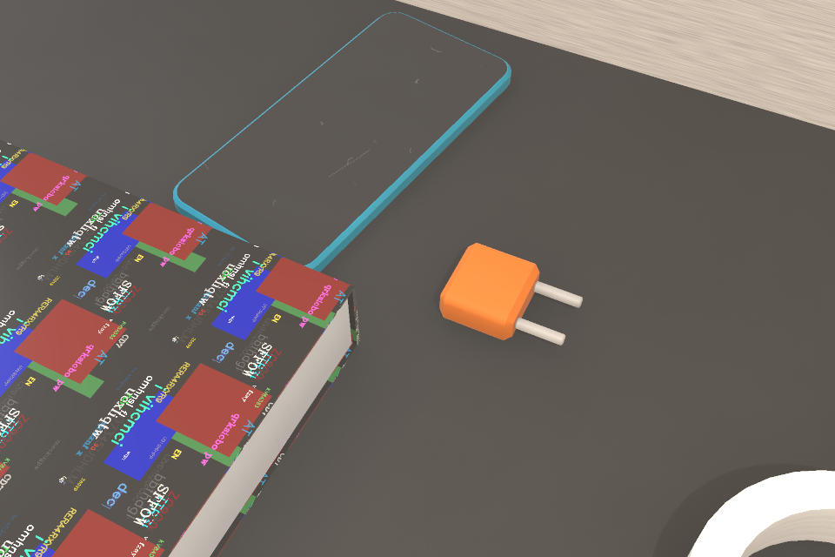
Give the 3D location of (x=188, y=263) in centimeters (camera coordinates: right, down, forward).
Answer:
(-8.1, -0.5, 34.8)

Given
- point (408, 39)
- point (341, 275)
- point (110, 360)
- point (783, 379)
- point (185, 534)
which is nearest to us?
point (185, 534)

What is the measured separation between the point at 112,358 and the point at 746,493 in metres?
0.208

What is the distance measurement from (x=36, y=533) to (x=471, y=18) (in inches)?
22.02

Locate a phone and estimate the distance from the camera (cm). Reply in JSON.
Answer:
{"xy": [344, 140], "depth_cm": 42.5}

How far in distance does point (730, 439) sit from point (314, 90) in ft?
0.766

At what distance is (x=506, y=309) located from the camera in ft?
1.185

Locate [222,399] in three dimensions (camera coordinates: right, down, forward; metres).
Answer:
(-0.062, 0.039, 0.314)

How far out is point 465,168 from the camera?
0.426m

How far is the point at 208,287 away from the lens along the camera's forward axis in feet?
1.120

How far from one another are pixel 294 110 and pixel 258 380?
16.0 centimetres

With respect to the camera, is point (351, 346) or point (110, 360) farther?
point (351, 346)

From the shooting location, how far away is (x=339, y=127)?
430 mm

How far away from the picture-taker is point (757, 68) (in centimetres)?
67.1

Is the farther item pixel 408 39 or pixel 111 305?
pixel 408 39

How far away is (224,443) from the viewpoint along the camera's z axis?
0.998ft

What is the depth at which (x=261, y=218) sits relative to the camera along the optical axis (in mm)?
397

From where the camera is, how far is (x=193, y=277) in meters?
0.344
